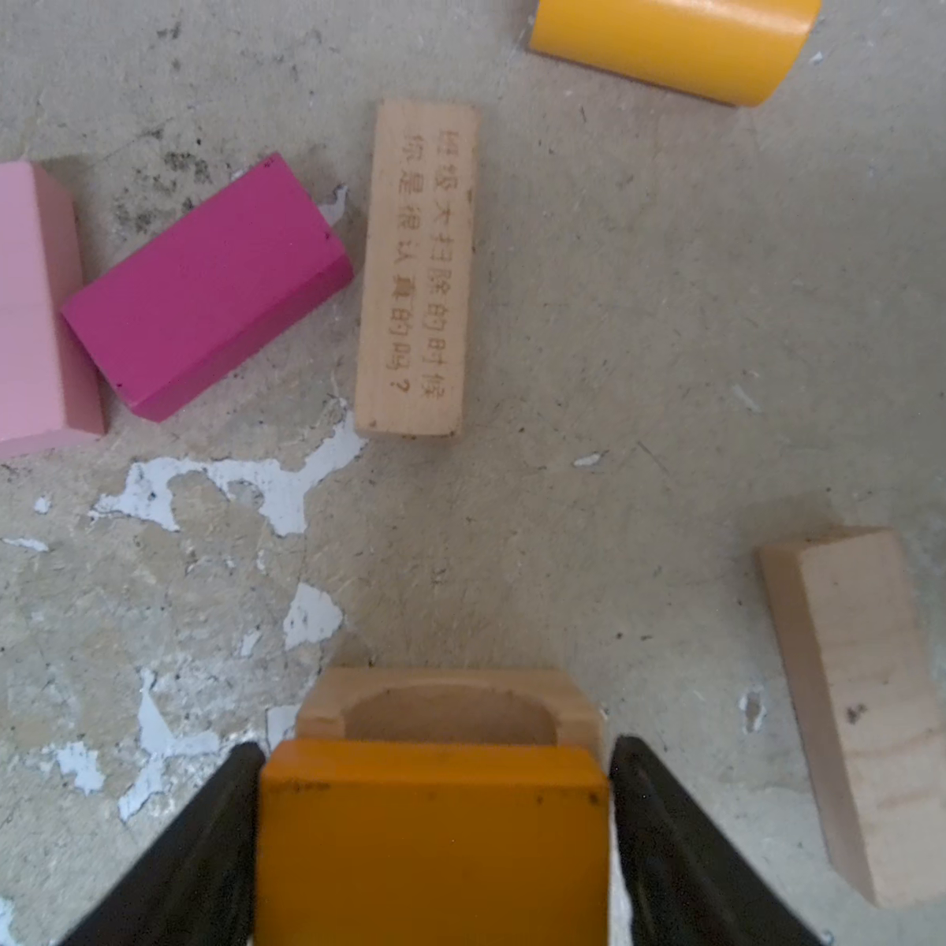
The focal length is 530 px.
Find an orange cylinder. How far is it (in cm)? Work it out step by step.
Location: (717, 50)
Edge pixels: (540, 52), (798, 52)
Apparent span = 798 - 540 = 258 px
Real span ≈ 5.9 cm
Depth = focal length × real span / apparent span = 530 × 5.9 / 258 = 12.1 cm
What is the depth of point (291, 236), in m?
0.12
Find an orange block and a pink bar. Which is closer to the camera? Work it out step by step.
Orange block: at (418, 842), depth ≈ 8.4 cm
Pink bar: at (234, 273), depth ≈ 12.1 cm
Compare the depths: 8.4 < 12.1
Closer to the camera: orange block
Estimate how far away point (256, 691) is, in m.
0.13
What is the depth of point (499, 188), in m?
0.14
